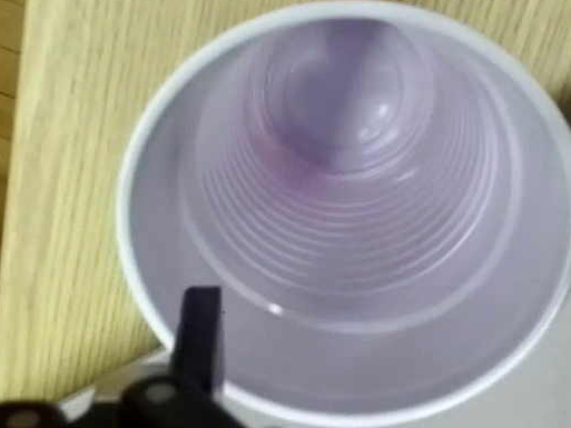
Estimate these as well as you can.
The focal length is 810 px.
the cup located at x=355, y=207 rearward offset from point x=146, y=220: 3.0 inches
estimated depth of point x=216, y=186: 8.6 inches
sensor-to-point x=168, y=297 distance: 7.0 inches
